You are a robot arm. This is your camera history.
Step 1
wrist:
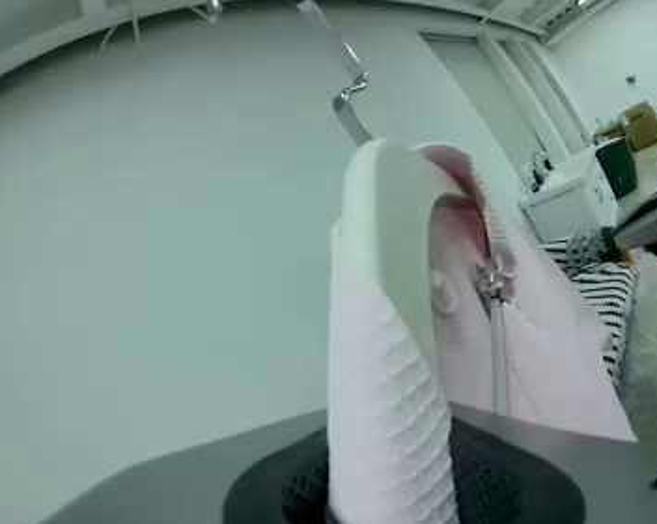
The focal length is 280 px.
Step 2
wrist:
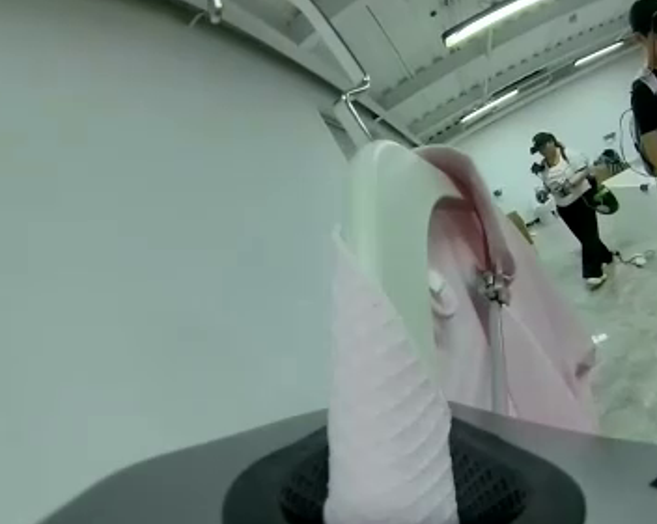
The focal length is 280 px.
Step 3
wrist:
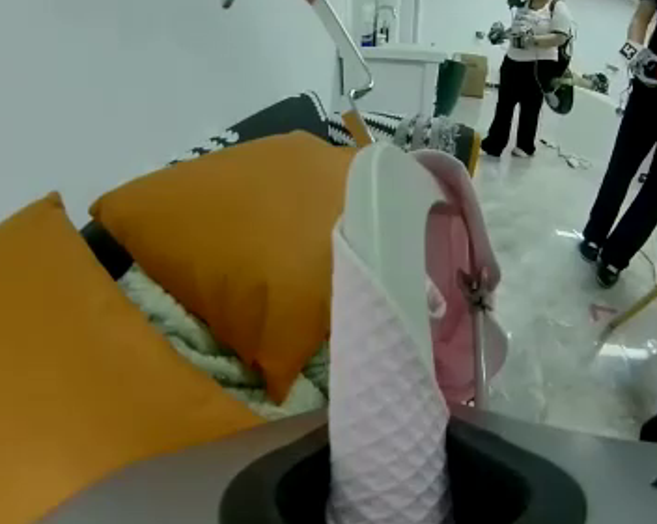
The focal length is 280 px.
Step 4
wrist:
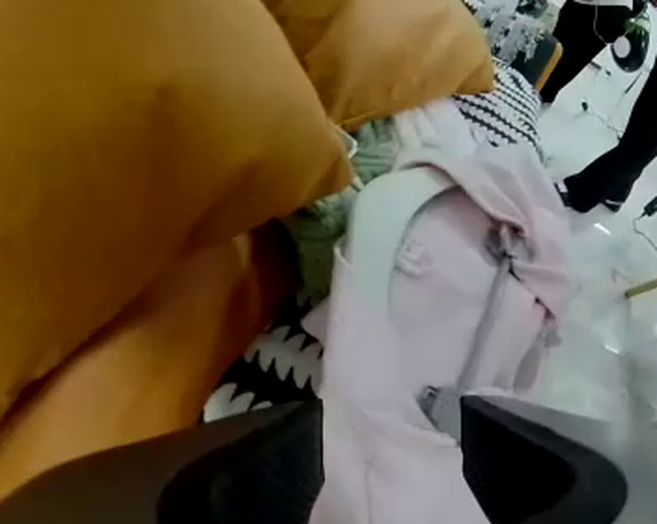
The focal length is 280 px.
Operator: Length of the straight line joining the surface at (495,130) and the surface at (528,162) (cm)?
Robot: Around 32.7 centimetres
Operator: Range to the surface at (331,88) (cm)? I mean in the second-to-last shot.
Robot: Around 115.0 centimetres
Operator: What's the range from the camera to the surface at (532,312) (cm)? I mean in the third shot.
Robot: Around 87.0 centimetres
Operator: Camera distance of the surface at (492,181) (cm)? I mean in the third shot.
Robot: Around 164.6 centimetres
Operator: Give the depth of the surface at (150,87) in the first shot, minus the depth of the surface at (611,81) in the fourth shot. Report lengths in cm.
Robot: -114.0 centimetres
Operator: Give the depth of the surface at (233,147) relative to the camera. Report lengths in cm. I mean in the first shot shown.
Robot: Around 106.6 centimetres
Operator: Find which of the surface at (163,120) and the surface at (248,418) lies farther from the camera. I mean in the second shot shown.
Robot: The surface at (163,120)
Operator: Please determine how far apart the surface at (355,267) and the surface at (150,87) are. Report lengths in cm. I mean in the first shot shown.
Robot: Around 136.4 centimetres
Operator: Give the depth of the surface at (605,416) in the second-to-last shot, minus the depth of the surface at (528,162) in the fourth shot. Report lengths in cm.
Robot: 31.0 centimetres
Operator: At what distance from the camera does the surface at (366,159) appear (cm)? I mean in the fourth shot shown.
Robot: Around 29.1 centimetres
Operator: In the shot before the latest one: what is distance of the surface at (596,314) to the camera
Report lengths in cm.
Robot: Around 80.3 centimetres
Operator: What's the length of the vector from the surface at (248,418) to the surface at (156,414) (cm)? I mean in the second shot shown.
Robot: Around 21.3 centimetres
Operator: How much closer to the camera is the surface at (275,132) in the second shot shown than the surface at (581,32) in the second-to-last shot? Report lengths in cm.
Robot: 163.1 centimetres
